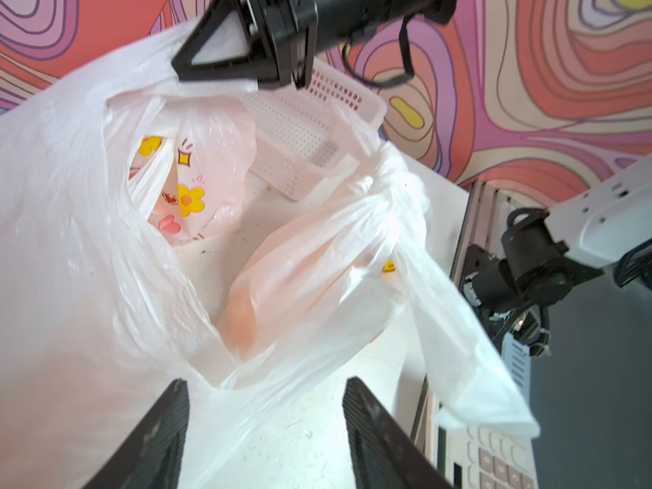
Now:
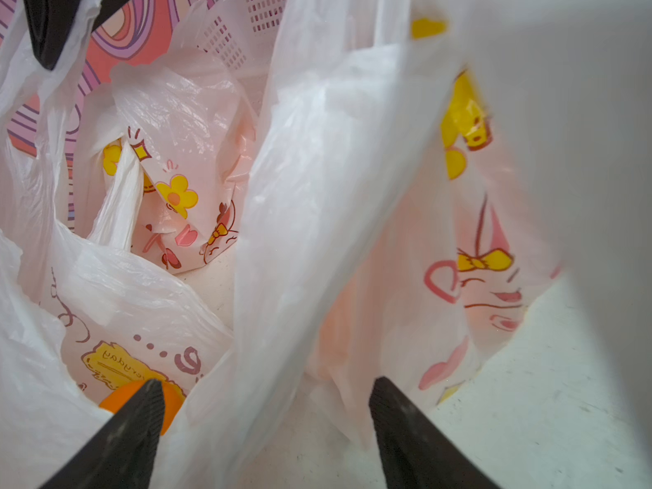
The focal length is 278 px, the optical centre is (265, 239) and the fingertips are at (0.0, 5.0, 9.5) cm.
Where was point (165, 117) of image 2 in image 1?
[213, 147]
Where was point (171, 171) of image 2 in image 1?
[197, 183]
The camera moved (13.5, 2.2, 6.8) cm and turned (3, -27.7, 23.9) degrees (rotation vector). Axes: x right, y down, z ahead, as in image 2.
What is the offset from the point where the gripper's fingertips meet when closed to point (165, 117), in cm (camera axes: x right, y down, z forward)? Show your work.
Same point in image 1: (213, 147)
Lens distortion: small
With the camera's turn undone = (213, 147) rotated by (-3, 27.7, -23.9) degrees = (316, 163)
Shift in x = 316 - 165 = 151 px
Pixels from centre = 316 - 265 = 51 px
Depth = (focal length * move right - pixels from centre * move ahead) / shift = (278 * 13.5 - 51 * 6.8) / 151 = (3753 - 346.8) / 151 = 3406.2 / 151 = 22.6 cm
Right of the camera ~ -8.1 cm
Down from the camera ~ -9.2 cm
From the fingertips = (right, down, depth) - fingertips = (-8.1, -9.2, 22.6) - (0.0, 5.0, 9.5) = (-8.1, -14.2, 13.1) cm
Between the fingers? no
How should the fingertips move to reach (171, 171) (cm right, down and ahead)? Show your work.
Same point in image 1: (197, 183)
Lens distortion: small
With the camera's turn undone = (197, 183) rotated by (-3, 27.7, -23.9) degrees = (316, 202)
Shift in x = 316 - 171 = 145 px
Pixels from centre = 316 - 265 = 51 px
Depth = (focal length * move right - pixels from centre * move ahead) / shift = (278 * 13.5 - 51 * 6.8) / 145 = (3753 - 346.8) / 145 = 3406.2 / 145 = 23.5 cm
Right of the camera ~ -7.9 cm
Down from the camera ~ -5.4 cm
From the fingertips = (right, down, depth) - fingertips = (-7.9, -5.4, 23.5) - (0.0, 5.0, 9.5) = (-7.9, -10.4, 14.0) cm
Between the fingers? no
